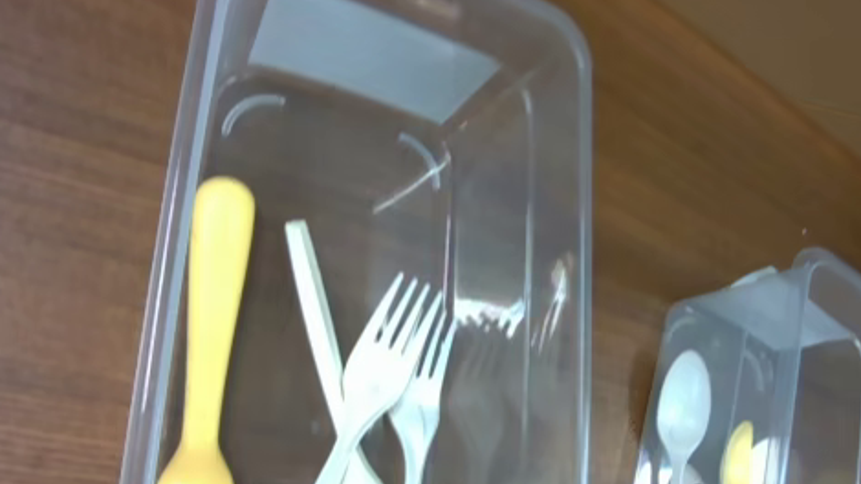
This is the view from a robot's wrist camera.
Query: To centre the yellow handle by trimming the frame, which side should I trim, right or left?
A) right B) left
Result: A
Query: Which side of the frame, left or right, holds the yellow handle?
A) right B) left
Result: B
